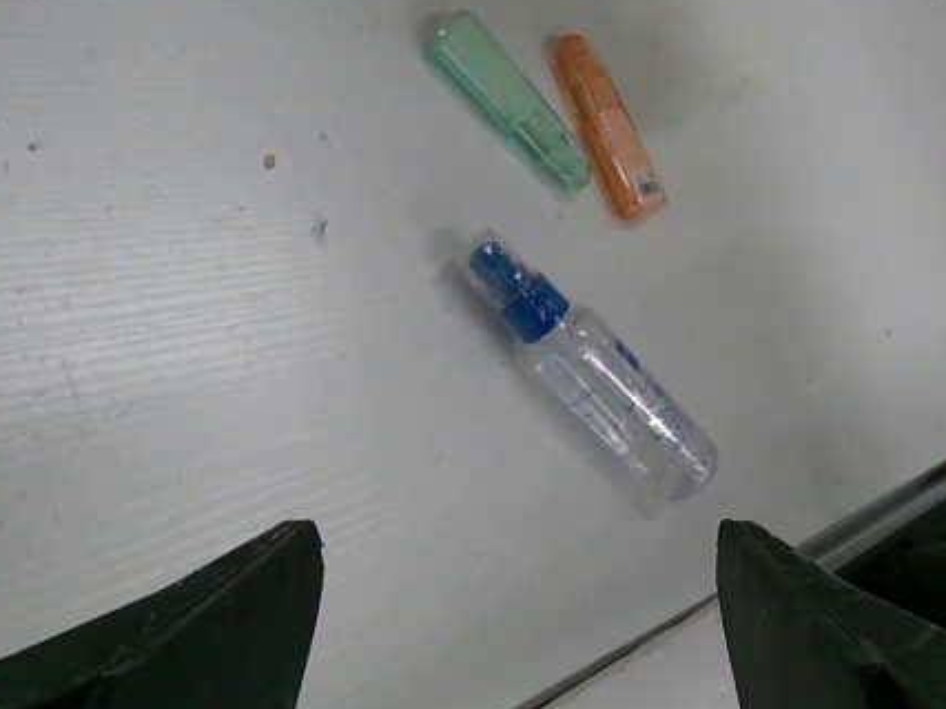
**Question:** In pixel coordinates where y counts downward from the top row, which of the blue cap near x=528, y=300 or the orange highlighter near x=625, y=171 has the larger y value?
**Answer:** the blue cap

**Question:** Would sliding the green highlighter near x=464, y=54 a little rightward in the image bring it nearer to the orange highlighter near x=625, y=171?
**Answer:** yes

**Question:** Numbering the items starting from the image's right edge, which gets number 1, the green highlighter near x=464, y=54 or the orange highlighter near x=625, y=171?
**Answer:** the orange highlighter

